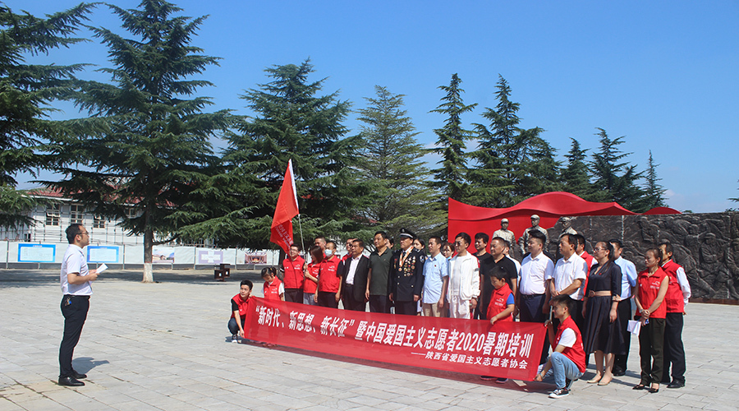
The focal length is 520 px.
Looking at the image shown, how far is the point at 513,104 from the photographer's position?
126 feet

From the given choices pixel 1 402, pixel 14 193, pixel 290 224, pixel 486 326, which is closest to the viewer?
pixel 1 402

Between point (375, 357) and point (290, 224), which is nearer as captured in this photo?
point (375, 357)

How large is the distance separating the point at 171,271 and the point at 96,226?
44.2 ft

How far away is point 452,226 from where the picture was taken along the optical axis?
21.0 meters

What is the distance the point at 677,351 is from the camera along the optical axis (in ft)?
18.3

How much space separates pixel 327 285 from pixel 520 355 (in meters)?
3.68

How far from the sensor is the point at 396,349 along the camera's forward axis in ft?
21.4

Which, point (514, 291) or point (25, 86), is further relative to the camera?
point (25, 86)

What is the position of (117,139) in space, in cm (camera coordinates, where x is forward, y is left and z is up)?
(2319, 1112, 292)

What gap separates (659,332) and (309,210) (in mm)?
23055

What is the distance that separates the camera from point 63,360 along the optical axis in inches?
207

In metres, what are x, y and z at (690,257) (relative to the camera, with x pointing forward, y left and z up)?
(15.70, -9.61, -1.56)

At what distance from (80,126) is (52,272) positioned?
1403 centimetres

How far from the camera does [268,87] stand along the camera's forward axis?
28859 mm

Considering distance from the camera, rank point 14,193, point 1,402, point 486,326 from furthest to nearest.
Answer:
point 14,193, point 486,326, point 1,402

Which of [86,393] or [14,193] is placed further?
[14,193]

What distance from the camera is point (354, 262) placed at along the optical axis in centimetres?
826

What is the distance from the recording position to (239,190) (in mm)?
24953

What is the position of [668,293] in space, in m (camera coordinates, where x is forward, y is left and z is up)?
(5.69, -3.24, -0.95)

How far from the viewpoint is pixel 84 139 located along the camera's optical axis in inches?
871

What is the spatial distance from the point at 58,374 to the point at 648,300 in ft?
21.4

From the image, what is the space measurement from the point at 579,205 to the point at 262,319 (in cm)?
1403
